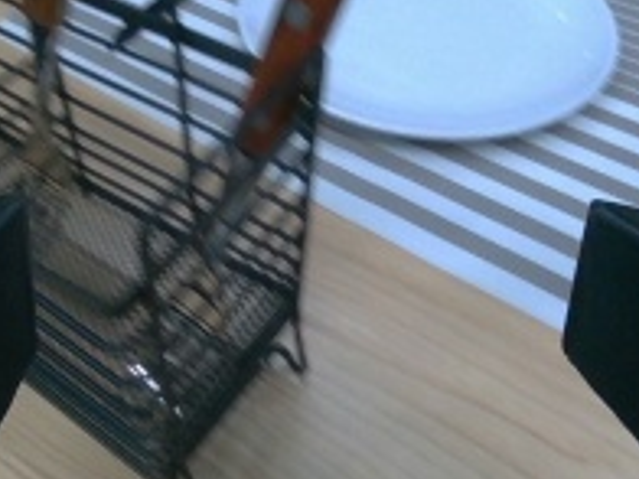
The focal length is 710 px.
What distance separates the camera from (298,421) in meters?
0.261

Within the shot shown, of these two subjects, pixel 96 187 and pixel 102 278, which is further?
pixel 96 187

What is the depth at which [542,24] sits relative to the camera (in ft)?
1.349

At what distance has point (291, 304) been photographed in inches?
10.01

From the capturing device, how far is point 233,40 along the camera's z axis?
1.289 feet

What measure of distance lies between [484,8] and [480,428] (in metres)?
0.257

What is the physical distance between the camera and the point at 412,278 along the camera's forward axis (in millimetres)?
304

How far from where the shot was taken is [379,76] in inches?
14.78

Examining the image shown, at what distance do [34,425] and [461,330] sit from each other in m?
0.166

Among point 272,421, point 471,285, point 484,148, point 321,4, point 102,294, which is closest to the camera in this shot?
point 321,4

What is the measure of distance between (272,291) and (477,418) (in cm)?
8.7

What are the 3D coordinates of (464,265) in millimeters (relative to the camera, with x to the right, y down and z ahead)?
(60, 11, 310)

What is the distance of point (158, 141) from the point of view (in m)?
0.321

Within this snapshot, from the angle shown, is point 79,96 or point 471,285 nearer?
point 471,285

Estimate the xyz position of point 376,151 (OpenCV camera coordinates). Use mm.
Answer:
(27, -43, 348)

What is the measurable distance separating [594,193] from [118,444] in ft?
0.778

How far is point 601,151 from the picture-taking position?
1.173ft

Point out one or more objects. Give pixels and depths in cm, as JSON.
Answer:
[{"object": "basket", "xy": [105, 246], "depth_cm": 29.8}]
